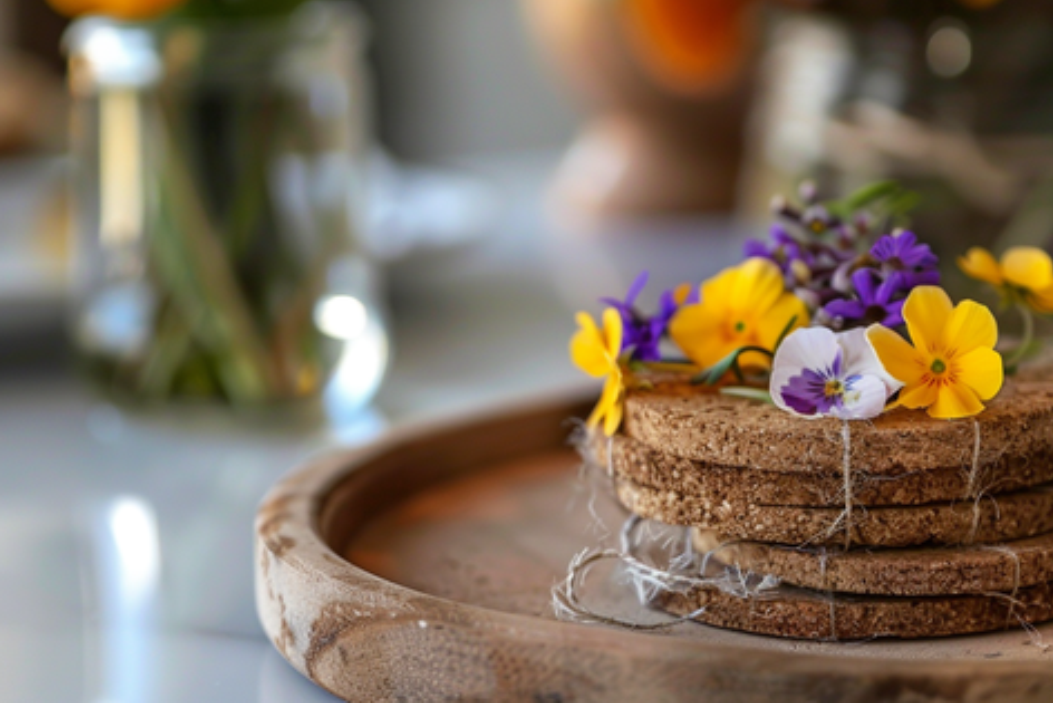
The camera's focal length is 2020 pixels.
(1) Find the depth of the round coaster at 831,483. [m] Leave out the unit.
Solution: 0.39
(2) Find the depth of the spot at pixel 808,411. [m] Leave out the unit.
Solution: 0.39
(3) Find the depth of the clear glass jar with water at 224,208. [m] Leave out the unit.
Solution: 0.59
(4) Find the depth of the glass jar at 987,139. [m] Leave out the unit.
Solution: 0.64
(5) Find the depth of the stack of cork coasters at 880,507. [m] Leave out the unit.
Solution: 0.39
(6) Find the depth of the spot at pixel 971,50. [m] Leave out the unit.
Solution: 0.64
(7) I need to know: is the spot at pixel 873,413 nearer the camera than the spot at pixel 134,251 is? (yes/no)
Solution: yes
